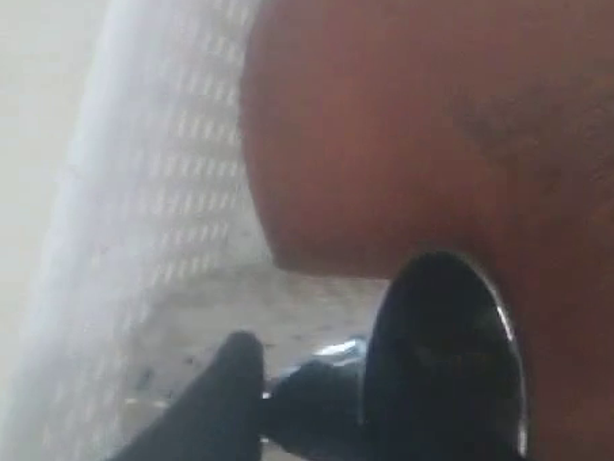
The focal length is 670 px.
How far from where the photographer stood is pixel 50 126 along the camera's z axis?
8.81 inches

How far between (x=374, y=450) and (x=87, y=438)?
0.149 metres

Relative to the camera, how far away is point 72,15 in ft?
0.717

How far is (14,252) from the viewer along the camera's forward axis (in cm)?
23.1

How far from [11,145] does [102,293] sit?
58 mm

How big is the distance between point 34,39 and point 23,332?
0.098m

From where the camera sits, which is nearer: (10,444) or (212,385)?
(212,385)

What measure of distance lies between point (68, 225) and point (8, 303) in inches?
1.41

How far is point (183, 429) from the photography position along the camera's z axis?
0.083 meters

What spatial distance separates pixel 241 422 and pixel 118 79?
14.5cm

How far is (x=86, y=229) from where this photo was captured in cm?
22.4

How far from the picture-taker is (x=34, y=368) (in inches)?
9.19

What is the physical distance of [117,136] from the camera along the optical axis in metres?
0.218

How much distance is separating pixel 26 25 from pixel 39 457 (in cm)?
14.7

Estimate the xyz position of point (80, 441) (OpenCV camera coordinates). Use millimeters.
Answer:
(-77, 72, 233)

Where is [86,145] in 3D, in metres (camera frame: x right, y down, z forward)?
(-0.072, -0.028, 0.221)

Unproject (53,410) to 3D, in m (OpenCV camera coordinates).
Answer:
(-0.087, 0.061, 0.233)

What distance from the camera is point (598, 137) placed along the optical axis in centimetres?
12.4

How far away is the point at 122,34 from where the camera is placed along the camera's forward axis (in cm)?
21.5

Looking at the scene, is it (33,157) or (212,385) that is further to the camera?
(33,157)
